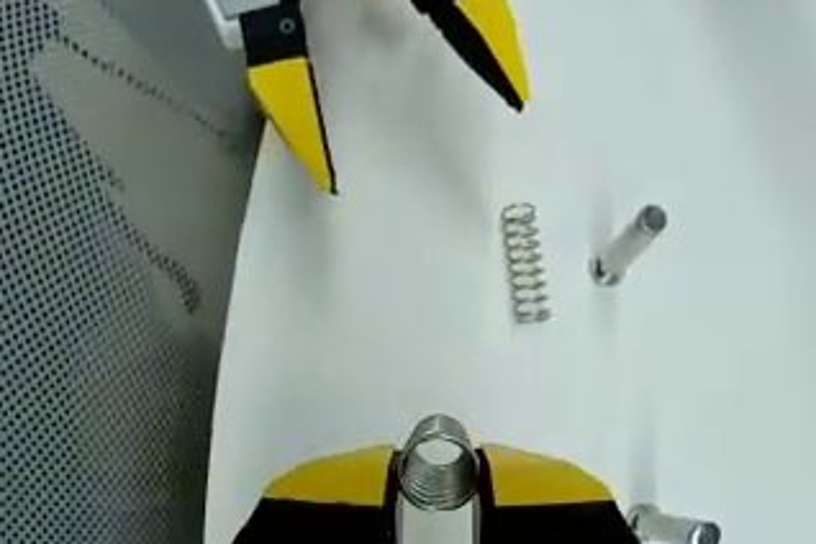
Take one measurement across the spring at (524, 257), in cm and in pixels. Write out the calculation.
Real span ≈ 5.6 cm
Opposite edges: (517, 203), (533, 323)
Span in the image = √((533 − 517)² + (323 − 203)²) = 121 px
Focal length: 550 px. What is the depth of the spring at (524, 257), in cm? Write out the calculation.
Distance from the camera = focal length × real span ÷ span in the image = 550 × 5.6 ÷ 121 = 25.5 cm
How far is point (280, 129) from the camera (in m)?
0.174
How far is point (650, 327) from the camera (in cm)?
22.4
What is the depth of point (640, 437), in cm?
20.2
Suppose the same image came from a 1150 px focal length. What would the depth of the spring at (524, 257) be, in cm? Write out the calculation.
Distance from the camera = focal length × real span ÷ span in the image = 1150 × 5.6 ÷ 121 = 53.2 cm
